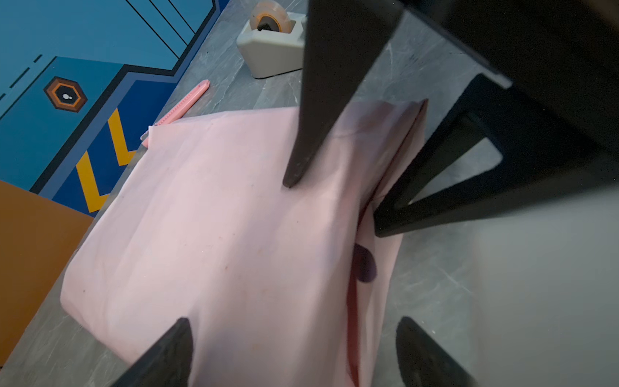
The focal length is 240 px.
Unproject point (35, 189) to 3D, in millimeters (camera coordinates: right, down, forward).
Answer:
(-383, -5, 318)

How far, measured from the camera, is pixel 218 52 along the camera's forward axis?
444 mm

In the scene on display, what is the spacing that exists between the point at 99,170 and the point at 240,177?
0.389 meters

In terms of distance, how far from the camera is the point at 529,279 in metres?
0.129

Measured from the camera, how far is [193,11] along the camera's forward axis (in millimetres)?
505

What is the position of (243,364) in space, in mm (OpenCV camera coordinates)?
(-24, 56, 85)

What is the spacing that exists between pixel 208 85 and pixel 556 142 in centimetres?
42.0

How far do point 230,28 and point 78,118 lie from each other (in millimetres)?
301

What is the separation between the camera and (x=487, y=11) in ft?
0.152

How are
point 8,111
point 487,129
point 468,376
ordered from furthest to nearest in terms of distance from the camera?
point 8,111
point 487,129
point 468,376

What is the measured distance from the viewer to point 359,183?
0.111m

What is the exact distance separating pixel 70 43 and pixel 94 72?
42 millimetres

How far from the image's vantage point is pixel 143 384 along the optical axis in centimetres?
6.3

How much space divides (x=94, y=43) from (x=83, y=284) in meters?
0.401

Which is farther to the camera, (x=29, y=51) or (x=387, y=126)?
(x=29, y=51)

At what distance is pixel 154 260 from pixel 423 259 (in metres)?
0.156

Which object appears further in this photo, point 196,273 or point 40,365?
point 40,365

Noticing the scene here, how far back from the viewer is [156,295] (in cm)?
11.9

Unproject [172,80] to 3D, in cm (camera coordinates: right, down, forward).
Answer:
(-27.7, -21.2, 47.4)

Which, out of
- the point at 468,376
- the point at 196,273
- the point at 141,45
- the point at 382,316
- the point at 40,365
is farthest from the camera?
the point at 141,45

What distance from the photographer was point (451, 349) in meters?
0.128

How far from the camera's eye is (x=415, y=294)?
0.475 feet
